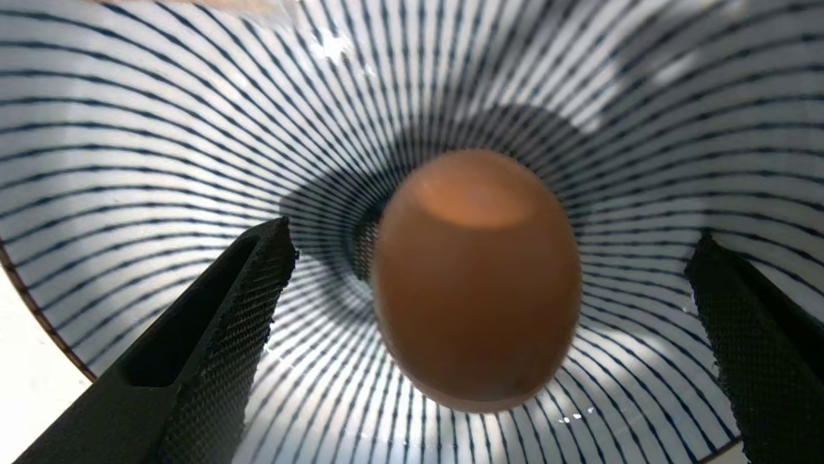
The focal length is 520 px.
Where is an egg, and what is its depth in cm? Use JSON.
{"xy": [474, 254], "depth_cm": 9.1}
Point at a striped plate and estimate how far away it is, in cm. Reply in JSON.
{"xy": [696, 102], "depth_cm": 10.3}
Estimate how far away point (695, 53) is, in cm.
9.7
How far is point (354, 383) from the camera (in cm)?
16.2
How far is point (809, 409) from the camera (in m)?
0.08
